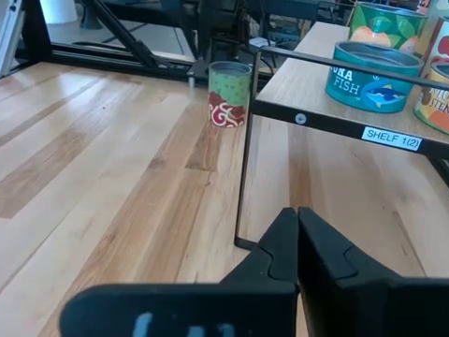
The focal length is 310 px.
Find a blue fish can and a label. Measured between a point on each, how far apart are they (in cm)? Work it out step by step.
Blue fish can: pixel (375, 94), depth: about 20.8 cm
Label: pixel (379, 136), depth: about 19.7 cm
Difference in the image plane: about 3.0 cm
Depth difference = 20.8 - 19.7 = 1.1 cm
Distance = sqrt(difference in the image plane^2 + depth difference^2) = sqrt(3.0^2 + 1.1^2) = 3.2 cm
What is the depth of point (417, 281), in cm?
3.7
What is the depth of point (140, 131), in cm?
43.8
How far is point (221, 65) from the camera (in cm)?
47.8
